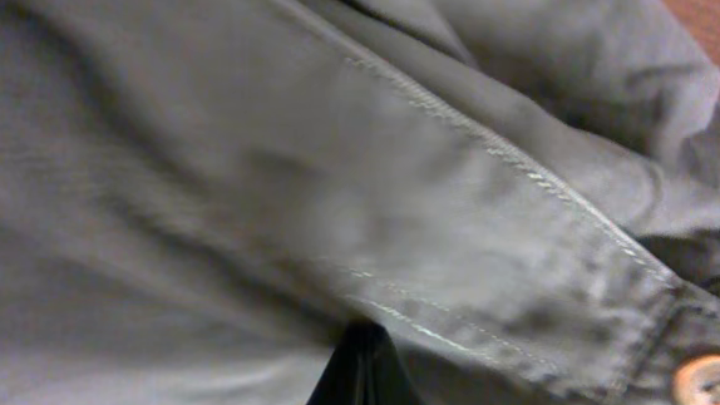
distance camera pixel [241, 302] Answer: about 89 millimeters
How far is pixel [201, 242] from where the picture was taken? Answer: about 86 millimeters
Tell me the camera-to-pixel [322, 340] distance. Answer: about 95 millimeters
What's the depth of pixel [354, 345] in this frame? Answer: about 81 millimeters
